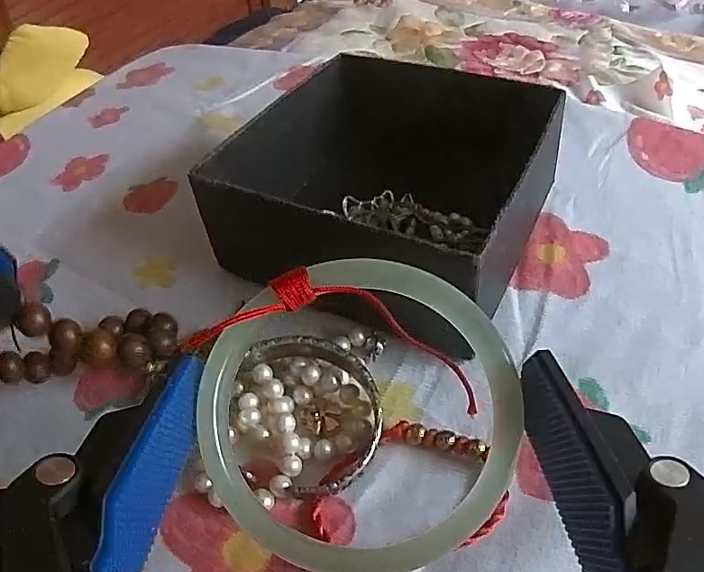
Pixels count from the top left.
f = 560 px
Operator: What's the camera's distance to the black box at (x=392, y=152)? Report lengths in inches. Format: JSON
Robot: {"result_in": 11.8}
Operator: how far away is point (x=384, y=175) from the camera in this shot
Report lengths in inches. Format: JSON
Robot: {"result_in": 11.5}
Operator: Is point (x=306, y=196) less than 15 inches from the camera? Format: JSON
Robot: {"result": true}
